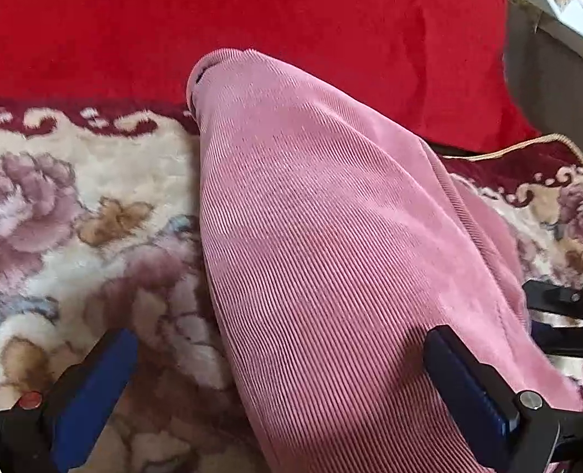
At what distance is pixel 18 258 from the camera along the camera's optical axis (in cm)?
16.5

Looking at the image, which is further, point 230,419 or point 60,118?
point 60,118

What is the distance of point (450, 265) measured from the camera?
15.3 cm

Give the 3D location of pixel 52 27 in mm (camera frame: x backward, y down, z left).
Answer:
(-272, -251, 284)

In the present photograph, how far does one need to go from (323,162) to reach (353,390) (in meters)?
0.109

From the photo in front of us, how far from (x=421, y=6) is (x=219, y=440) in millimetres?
606

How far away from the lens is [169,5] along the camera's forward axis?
1.058 ft

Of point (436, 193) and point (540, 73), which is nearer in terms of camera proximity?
point (436, 193)

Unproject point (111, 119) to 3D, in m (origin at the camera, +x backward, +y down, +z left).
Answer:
(-0.270, -0.110, 0.168)

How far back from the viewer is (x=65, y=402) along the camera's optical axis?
0.062m

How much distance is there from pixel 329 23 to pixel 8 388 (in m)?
0.503

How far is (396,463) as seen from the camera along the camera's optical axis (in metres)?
0.094

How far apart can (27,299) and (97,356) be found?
4.77 inches

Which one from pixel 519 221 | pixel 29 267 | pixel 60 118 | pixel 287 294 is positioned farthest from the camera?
pixel 519 221

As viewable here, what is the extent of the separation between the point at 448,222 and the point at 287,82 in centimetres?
12.5

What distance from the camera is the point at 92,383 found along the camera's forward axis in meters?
0.074

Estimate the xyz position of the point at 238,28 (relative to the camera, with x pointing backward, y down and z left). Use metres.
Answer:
(-0.361, -0.259, 0.063)

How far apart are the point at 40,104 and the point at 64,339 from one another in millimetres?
250

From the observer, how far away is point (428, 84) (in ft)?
1.493

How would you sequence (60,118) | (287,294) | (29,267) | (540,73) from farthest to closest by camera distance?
(540,73), (60,118), (29,267), (287,294)

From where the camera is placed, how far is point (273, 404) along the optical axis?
119 mm

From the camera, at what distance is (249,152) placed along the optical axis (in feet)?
0.573
